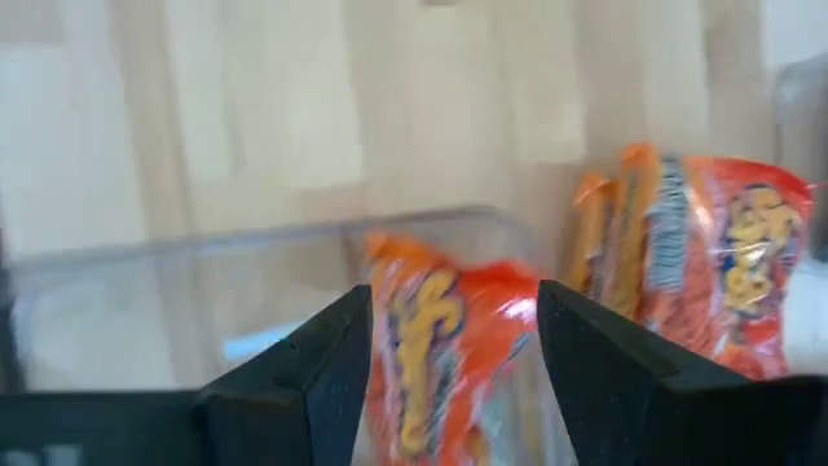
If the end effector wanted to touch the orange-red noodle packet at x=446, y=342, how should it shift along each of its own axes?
0.5 centimetres to the right; 5.5 centimetres down; 6.2 centimetres forward
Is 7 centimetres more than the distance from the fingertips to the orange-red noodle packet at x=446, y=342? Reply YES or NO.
NO
